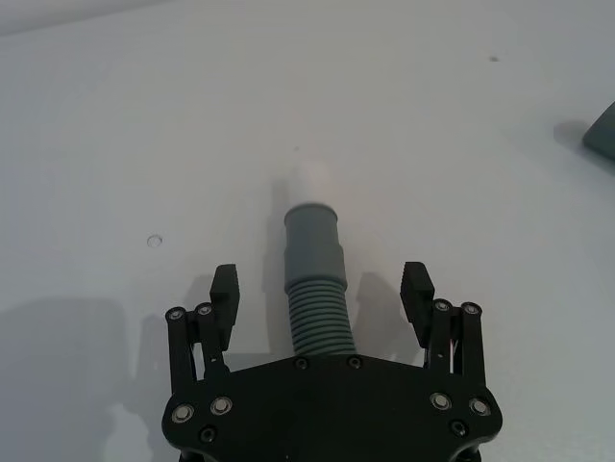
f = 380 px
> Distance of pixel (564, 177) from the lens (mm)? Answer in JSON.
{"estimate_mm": 212}
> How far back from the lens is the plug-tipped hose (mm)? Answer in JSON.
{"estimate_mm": 153}
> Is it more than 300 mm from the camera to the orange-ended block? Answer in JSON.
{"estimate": null}
